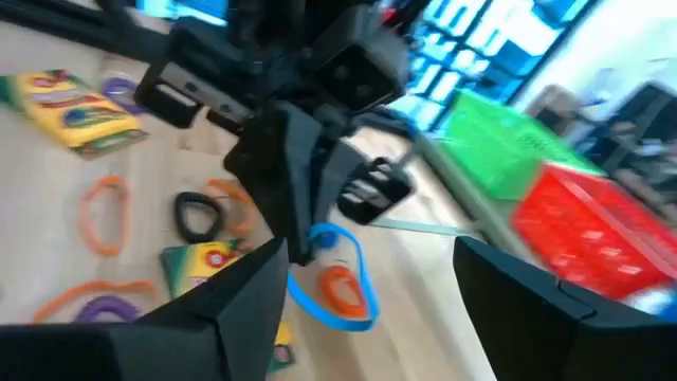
Please report the distance between the lens and the spot at pixel <307, 71>. [cm] Leave out the unit.
Answer:
20.8
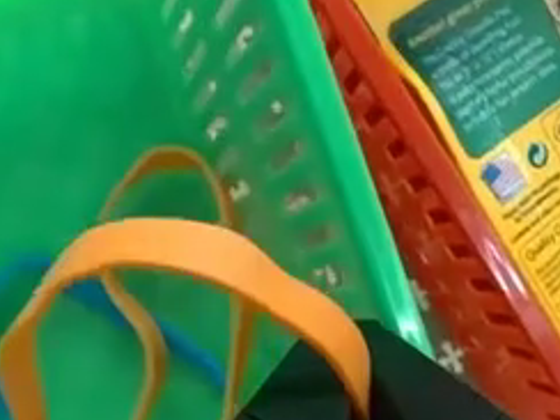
Please report the distance between the lens and the spot at pixel <86, 164>. [cm] Leave out the unit.
Answer:
16.0
